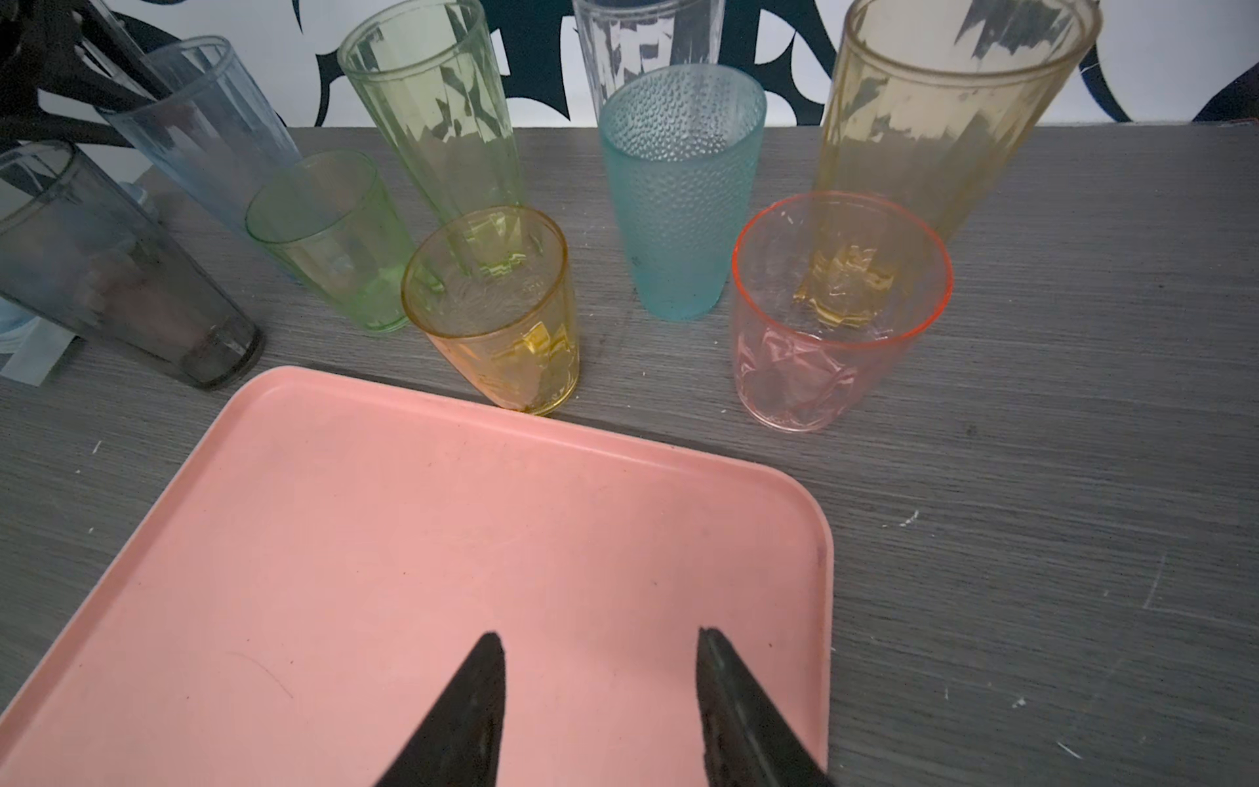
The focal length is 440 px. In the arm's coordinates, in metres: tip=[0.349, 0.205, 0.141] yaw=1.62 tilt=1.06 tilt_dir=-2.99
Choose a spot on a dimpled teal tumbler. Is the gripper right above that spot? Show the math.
Dimpled teal tumbler: at (684, 121)
Where the gripper would land: (652, 677)
Offset right in the picture ≈ 0.044 m
Offset up in the picture ≈ 0.239 m
Picture right, in the arm's axes = (cos(yaw), sin(yaw)) = (cos(1.62), sin(1.62)) = (-0.049, 0.999)
Picture up, in the arm's axes = (-sin(yaw), cos(yaw)) = (-0.999, -0.049)
Move = offset right × picture right + offset up × picture up = 0.044 × (-0.049, 0.999) + 0.239 × (-0.999, -0.049) = (-0.241, 0.032) m
New position = tip + move = (0.349, 0.205) + (-0.241, 0.032) = (0.108, 0.237) m
Distance to move = √((-0.241)² + 0.032²) = 0.243 m
Lined up (within 0.02 m)? 0.243 ≥ 0.02, so no
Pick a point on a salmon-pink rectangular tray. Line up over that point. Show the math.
Salmon-pink rectangular tray: at (369, 523)
Where the gripper would land: (652, 677)
Offset right in the picture ≈ -0.158 m
Offset up in the picture ≈ 0.075 m
Picture right, in the arm's axes = (cos(yaw), sin(yaw)) = (cos(1.62), sin(1.62)) = (-0.049, 0.999)
Picture up, in the arm's axes = (-sin(yaw), cos(yaw)) = (-0.999, -0.049)
Move = offset right × picture right + offset up × picture up = -0.158 × (-0.049, 0.999) + 0.075 × (-0.999, -0.049) = (-0.067, -0.162) m
New position = tip + move = (0.349, 0.205) + (-0.067, -0.162) = (0.282, 0.043) m
Distance to move = √((-0.067)² + (-0.162)²) = 0.175 m
Lined up before the move (within 0.02 m)? 0.175 ≥ 0.02, so no
